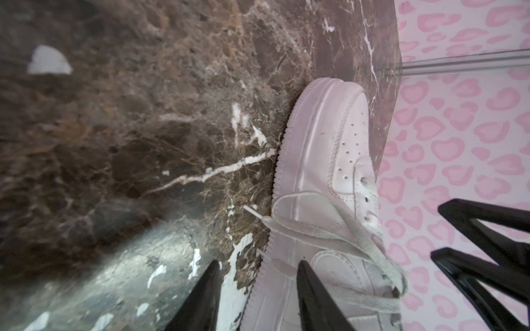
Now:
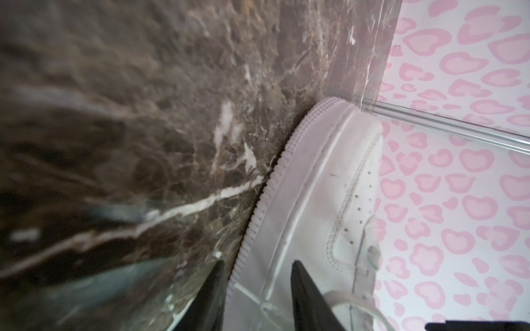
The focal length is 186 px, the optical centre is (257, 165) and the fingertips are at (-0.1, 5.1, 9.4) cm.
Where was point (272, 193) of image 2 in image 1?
[284, 159]
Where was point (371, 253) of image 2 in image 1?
[364, 182]
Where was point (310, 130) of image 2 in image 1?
[302, 107]
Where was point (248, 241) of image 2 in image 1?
[275, 198]
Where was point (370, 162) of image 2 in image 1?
[351, 117]
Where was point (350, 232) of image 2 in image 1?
[343, 170]
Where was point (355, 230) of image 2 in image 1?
[347, 168]
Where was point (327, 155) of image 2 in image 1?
[316, 121]
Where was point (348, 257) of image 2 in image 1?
[345, 188]
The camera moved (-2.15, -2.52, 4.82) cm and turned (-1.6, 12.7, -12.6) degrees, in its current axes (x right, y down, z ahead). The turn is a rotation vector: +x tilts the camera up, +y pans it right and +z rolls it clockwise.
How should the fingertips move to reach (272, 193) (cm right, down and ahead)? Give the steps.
In image 1: (284, 159)
Lens distortion: small
With the camera's turn undone = (284, 159) rotated by (1.6, -12.7, 12.6) degrees = (244, 155)
Shift in y = 155 - 193 = -38 px
Pixels from centre = 155 - 165 = -10 px
Depth = (focal length * move down - pixels from centre * move ahead) / shift = (186 * (-2.52) - (-10) * 4.82) / (-38) = (-468.72 - (-48.2)) / (-38) = -420.52 / (-38) = 11.1 cm
Right of the camera = (x - centre x) * depth / focal length = (272 - 257) * 11.1 / 186 = 0.9 cm
Down from the camera = (y - centre y) * depth / focal length = (193 - 165) * 11.1 / 186 = 1.7 cm
From the fingertips = (right, down, depth) - fingertips = (0.9, 1.7, 11.1) - (-0.1, 5.1, 9.4) = (1.0, -3.4, 1.7) cm
If I closed now, would that point be between the fingertips? no
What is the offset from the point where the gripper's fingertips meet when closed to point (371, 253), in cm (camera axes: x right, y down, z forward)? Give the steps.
In image 1: (364, 182)
Lens distortion: small
With the camera's turn undone = (364, 182) rotated by (1.6, -12.7, 12.6) degrees = (310, 192)
Shift in x = 310 - 371 = -61 px
Pixels from centre = 310 - 257 = 53 px
Depth = (focal length * move right - pixels from centre * move ahead) / shift = (186 * (-2.15) - 53 * 4.82) / (-61) = (-399.9 - 255.46) / (-61) = -655.36 / (-61) = 10.7 cm
Right of the camera: about 6.6 cm
Down from the camera: about 4.8 cm
From the fingertips = (right, down, depth) - fingertips = (6.6, 4.8, 10.7) - (-0.1, 5.1, 9.4) = (6.7, -0.3, 1.3) cm
If I closed now, would that point be between the fingertips? no
